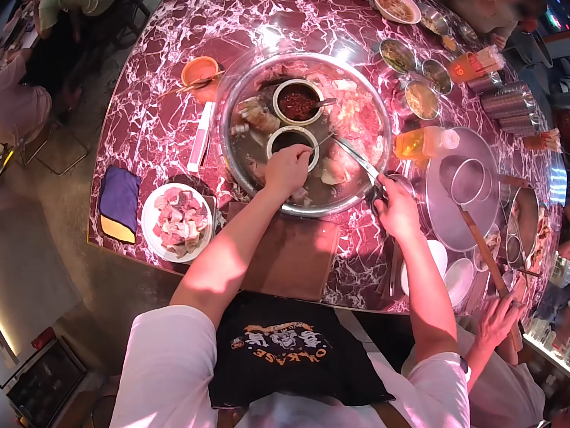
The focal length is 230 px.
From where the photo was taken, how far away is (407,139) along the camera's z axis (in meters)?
0.53

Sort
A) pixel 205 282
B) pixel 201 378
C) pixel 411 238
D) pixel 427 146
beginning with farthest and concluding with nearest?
pixel 427 146, pixel 411 238, pixel 205 282, pixel 201 378

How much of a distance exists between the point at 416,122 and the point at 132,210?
83.3cm

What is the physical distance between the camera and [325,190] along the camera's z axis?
582 mm

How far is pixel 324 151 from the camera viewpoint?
0.56 meters

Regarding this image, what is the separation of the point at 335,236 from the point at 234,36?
62.4cm

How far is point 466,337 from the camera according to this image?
1.685ft

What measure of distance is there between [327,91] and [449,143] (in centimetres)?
32.7

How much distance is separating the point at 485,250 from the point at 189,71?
803 mm

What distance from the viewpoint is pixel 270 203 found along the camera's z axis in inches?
15.69

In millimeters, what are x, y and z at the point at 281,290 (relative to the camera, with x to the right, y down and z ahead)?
(-11, 203, 594)

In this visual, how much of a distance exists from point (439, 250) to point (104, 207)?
0.97 meters

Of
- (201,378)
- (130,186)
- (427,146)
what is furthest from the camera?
(130,186)

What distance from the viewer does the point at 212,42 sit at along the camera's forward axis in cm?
49.8

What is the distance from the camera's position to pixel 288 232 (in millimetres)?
578

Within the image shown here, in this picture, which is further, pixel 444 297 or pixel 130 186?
pixel 130 186

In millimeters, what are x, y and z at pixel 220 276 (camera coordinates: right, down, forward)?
(-101, 97, 344)

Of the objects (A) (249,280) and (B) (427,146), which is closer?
(B) (427,146)

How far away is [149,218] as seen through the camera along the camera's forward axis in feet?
1.56

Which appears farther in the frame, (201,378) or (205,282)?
(205,282)

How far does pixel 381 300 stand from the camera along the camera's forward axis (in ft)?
2.08

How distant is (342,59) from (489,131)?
2.102ft

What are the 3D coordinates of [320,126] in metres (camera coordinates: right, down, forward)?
(0.088, -0.224, 0.559)
